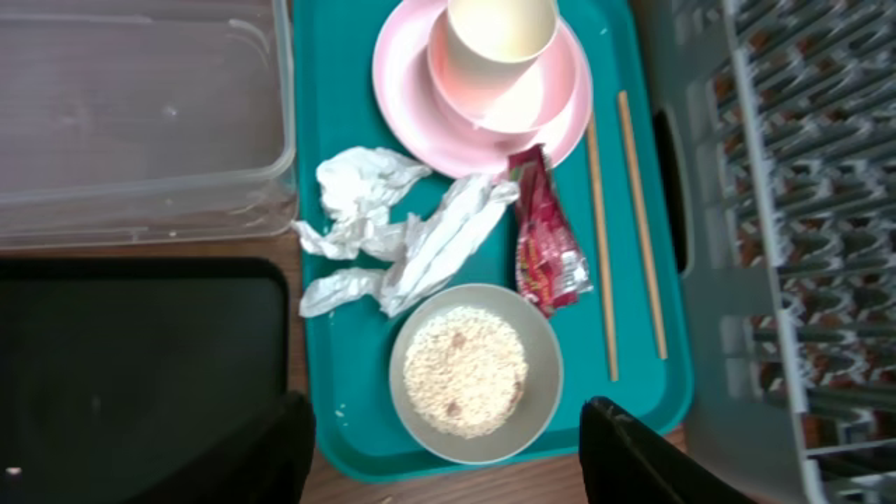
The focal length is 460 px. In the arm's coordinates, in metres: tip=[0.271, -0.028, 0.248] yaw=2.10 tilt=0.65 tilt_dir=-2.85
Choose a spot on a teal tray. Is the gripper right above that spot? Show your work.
Teal tray: at (366, 441)
Where the gripper would land: (387, 356)
Error right in the image ≈ -0.014 m
Error up in the image ≈ -0.061 m
Image right, in the arm's axes = (cos(yaw), sin(yaw)) = (cos(2.10), sin(2.10)) = (-0.505, 0.863)
Image up, in the arm's axes = (-sin(yaw), cos(yaw)) = (-0.863, -0.505)
Move = error right × image right + error up × image up = -0.014 × (-0.505, 0.863) + (-0.061) × (-0.863, -0.505) = (0.060, 0.019) m
Goal = tip + move = (0.271, -0.028) + (0.060, 0.019) = (0.331, -0.009) m
Distance to move = √(0.060² + 0.019²) = 0.063 m
Lined up (within 0.02 m)? 0.063 ≥ 0.02, so no
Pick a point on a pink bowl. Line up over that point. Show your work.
Pink bowl: at (506, 119)
Where the gripper would land: (387, 356)
Error right in the image ≈ 0.086 m
Error up in the image ≈ 0.185 m
Image right, in the arm's axes = (cos(yaw), sin(yaw)) = (cos(2.10), sin(2.10)) = (-0.505, 0.863)
Image up, in the arm's axes = (-sin(yaw), cos(yaw)) = (-0.863, -0.505)
Move = error right × image right + error up × image up = 0.086 × (-0.505, 0.863) + 0.185 × (-0.863, -0.505) = (-0.203, -0.019) m
Goal = tip + move = (0.271, -0.028) + (-0.203, -0.019) = (0.068, -0.047) m
Distance to move = √((-0.203)² + (-0.019)²) = 0.204 m
Lined up before the move (within 0.02 m)? 0.204 ≥ 0.02, so no
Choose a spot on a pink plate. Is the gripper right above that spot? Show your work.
Pink plate: at (458, 156)
Where the gripper would land: (387, 356)
Error right in the image ≈ 0.050 m
Error up in the image ≈ 0.156 m
Image right, in the arm's axes = (cos(yaw), sin(yaw)) = (cos(2.10), sin(2.10)) = (-0.505, 0.863)
Image up, in the arm's axes = (-sin(yaw), cos(yaw)) = (-0.863, -0.505)
Move = error right × image right + error up × image up = 0.050 × (-0.505, 0.863) + 0.156 × (-0.863, -0.505) = (-0.160, -0.036) m
Goal = tip + move = (0.271, -0.028) + (-0.160, -0.036) = (0.111, -0.064) m
Distance to move = √((-0.160)² + (-0.036)²) = 0.164 m
Lined up (within 0.02 m)? 0.164 ≥ 0.02, so no
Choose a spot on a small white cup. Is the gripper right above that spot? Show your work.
Small white cup: at (501, 30)
Where the gripper would land: (387, 356)
Error right in the image ≈ 0.064 m
Error up in the image ≈ 0.216 m
Image right, in the arm's axes = (cos(yaw), sin(yaw)) = (cos(2.10), sin(2.10)) = (-0.505, 0.863)
Image up, in the arm's axes = (-sin(yaw), cos(yaw)) = (-0.863, -0.505)
Move = error right × image right + error up × image up = 0.064 × (-0.505, 0.863) + 0.216 × (-0.863, -0.505) = (-0.219, -0.054) m
Goal = tip + move = (0.271, -0.028) + (-0.219, -0.054) = (0.052, -0.082) m
Distance to move = √((-0.219)² + (-0.054)²) = 0.226 m
Lined up (within 0.02 m)? 0.226 ≥ 0.02, so no
